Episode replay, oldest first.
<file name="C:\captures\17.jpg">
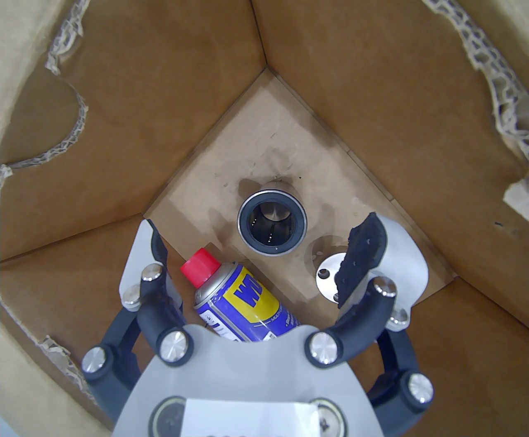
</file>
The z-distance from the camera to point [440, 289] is 7.8 inches.
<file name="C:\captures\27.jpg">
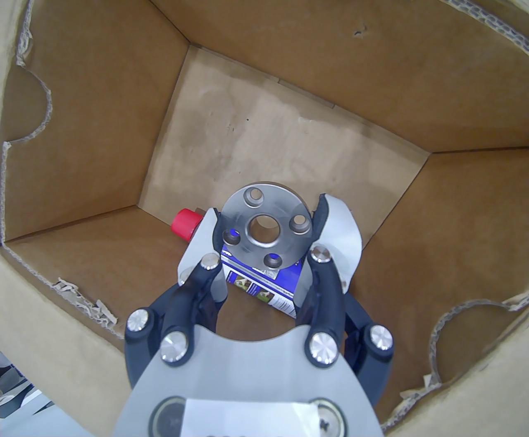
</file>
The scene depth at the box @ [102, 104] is 6.5 inches.
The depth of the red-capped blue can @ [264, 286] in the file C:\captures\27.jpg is 7.6 inches.
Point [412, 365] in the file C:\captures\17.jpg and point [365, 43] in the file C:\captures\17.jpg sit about 4.8 inches from each other.
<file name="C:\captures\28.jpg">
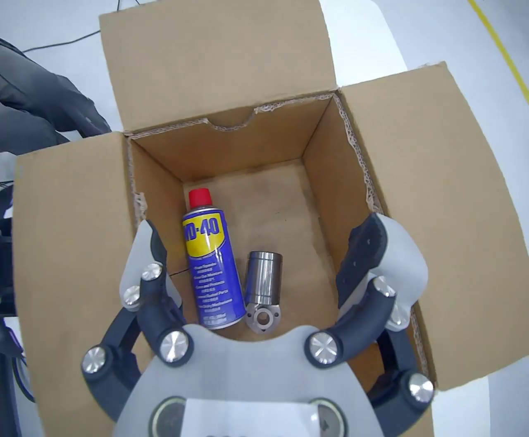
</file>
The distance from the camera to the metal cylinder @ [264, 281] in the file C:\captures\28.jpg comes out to 10.7 inches.
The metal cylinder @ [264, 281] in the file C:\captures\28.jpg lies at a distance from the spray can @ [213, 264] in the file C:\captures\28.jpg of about 2.9 inches.
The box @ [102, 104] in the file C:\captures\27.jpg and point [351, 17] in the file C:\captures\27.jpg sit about 7.7 inches from each other.
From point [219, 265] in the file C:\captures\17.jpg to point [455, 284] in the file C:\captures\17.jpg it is 9.8 inches.
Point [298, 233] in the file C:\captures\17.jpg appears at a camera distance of 5.6 inches.
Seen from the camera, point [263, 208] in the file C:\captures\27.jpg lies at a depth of 4.5 inches.
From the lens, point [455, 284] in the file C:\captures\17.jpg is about 7.4 inches away.
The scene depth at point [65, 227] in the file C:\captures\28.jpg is 6.7 inches.
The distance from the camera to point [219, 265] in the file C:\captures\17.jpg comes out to 8.0 inches.
